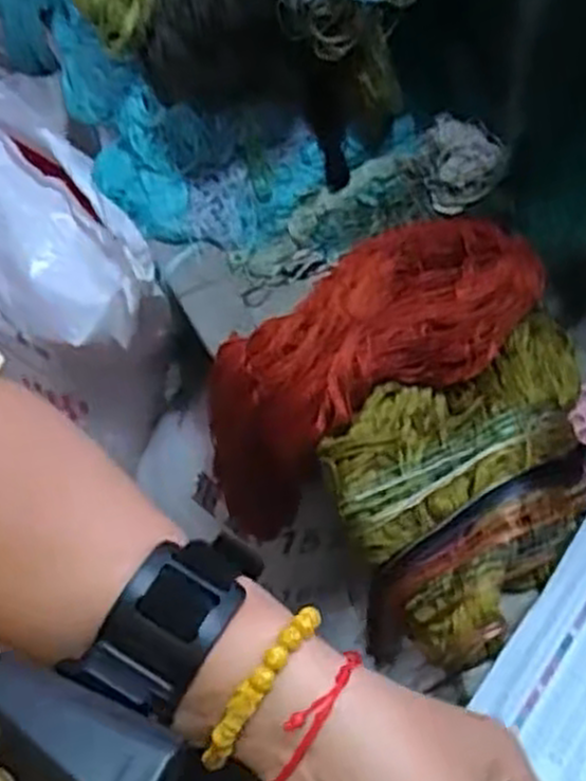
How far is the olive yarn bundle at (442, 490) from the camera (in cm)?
71.2
